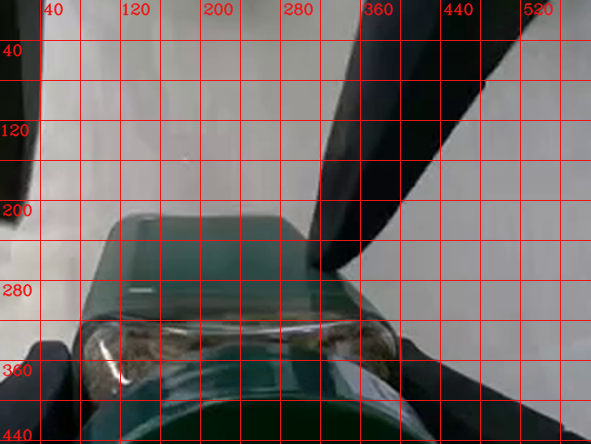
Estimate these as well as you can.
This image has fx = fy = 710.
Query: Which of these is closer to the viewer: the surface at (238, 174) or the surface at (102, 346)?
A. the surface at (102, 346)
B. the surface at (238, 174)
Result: A. the surface at (102, 346)
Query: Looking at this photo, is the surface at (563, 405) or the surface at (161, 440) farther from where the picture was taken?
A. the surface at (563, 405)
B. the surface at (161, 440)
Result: A. the surface at (563, 405)
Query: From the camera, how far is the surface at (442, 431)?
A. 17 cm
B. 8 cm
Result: B. 8 cm
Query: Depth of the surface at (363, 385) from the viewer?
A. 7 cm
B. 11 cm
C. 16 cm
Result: A. 7 cm
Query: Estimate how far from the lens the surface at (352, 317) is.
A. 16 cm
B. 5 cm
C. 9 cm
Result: C. 9 cm
